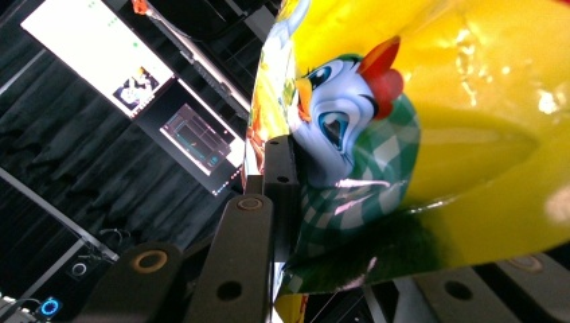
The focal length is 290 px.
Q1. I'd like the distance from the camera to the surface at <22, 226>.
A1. 196.3 cm.

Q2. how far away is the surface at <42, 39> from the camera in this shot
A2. 152.9 cm.

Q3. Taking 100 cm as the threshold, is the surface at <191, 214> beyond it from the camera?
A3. Yes.

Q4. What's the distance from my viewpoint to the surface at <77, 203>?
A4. 200.8 cm.

